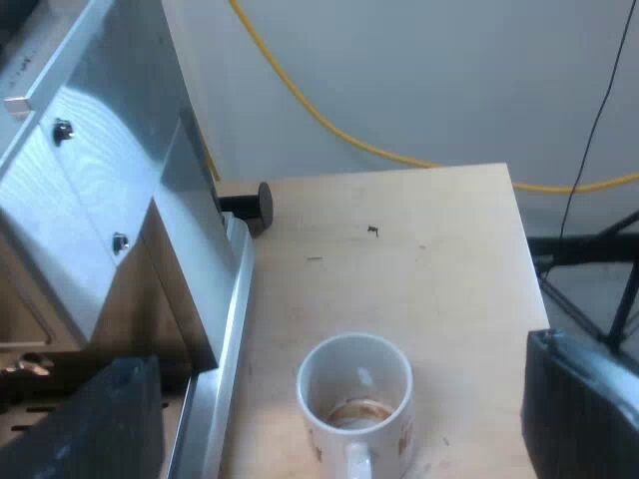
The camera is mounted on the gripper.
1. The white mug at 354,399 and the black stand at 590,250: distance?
approx. 114.3 cm
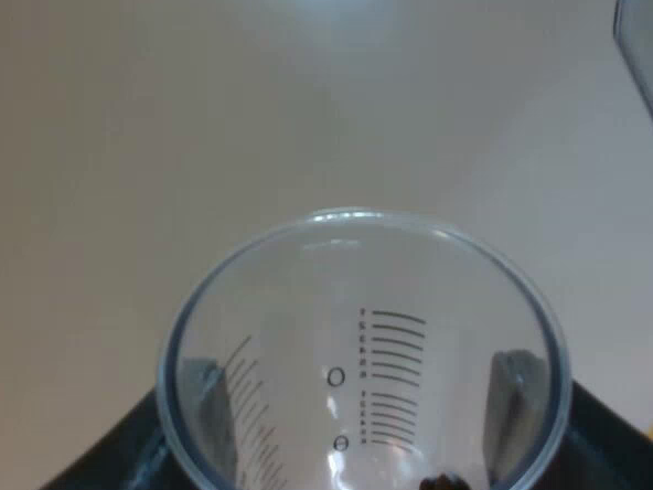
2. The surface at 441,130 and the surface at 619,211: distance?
approx. 23.1 cm
